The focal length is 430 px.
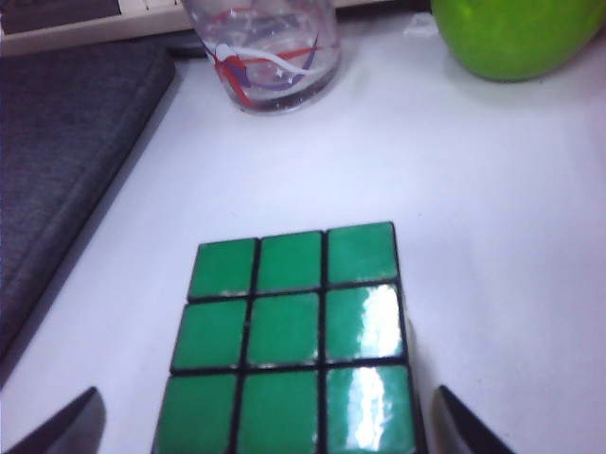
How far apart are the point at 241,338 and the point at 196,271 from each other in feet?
0.087

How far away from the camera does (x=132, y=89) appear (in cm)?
27.6

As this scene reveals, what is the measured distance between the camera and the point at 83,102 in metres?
0.274

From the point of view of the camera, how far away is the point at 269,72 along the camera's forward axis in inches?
9.10

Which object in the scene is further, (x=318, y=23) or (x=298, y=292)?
(x=318, y=23)

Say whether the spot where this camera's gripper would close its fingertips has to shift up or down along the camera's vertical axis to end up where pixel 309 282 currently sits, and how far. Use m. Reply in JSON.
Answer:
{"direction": "up", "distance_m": 0.022}

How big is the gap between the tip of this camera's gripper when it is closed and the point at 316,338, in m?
0.016

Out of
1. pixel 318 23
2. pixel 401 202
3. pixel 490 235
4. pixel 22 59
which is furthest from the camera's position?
pixel 22 59

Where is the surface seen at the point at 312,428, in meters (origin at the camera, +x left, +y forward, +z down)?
(-0.001, 0.090, 0.042)

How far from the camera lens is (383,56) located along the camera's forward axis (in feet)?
0.867

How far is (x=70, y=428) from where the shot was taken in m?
0.081

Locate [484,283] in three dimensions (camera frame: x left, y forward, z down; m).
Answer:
(-0.066, 0.161, 0.022)

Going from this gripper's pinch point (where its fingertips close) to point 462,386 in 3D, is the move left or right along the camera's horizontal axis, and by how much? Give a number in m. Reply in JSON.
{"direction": "right", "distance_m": 0.059}

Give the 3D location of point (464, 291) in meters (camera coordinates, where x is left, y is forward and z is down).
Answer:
(-0.058, 0.161, 0.025)

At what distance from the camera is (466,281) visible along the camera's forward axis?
16.3cm

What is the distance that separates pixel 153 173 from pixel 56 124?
75 millimetres

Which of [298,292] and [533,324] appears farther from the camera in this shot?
[533,324]

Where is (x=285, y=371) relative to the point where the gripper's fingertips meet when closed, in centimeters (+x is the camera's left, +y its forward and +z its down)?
(-0.4, 0.3, -0.4)

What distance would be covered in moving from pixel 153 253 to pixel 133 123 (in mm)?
101

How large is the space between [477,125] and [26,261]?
22.6cm

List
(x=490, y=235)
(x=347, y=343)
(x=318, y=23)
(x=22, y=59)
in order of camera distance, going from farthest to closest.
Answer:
(x=22, y=59), (x=318, y=23), (x=490, y=235), (x=347, y=343)

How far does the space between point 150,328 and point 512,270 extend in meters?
0.148

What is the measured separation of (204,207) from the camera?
22.2 centimetres

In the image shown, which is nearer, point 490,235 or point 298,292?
point 298,292

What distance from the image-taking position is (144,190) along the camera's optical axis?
0.241 metres

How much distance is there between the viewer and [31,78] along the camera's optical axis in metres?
0.310
